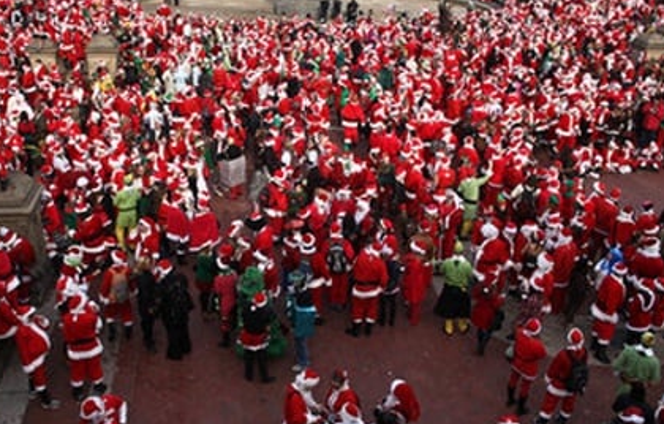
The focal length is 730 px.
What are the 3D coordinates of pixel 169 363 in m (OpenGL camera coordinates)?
(-1.87, -1.74, -8.41)

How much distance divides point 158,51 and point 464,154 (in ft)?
35.4

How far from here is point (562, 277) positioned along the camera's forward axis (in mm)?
9286

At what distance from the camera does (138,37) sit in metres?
20.1

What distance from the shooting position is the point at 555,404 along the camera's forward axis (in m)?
7.61

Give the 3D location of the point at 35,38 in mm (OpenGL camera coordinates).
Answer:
(-7567, 4418, -18326)

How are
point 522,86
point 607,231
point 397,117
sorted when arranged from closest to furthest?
point 607,231, point 397,117, point 522,86

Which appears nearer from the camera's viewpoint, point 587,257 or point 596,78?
point 587,257

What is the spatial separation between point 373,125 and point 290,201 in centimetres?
359

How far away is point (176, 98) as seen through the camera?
47.9 feet

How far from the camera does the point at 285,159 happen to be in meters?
11.8

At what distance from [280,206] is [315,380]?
14.5 feet

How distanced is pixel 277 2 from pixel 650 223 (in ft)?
71.3

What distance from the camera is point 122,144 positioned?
39.0 ft

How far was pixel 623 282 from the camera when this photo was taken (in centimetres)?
862

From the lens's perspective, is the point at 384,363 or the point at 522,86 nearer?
the point at 384,363

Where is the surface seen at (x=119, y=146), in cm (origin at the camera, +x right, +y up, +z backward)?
(-340, 105, -1156)

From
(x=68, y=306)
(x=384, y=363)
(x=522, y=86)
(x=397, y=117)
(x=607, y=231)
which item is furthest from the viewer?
(x=522, y=86)

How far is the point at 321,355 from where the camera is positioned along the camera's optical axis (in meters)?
8.71

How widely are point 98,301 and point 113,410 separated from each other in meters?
3.64

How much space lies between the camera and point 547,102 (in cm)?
1529

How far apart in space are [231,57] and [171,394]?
1182cm
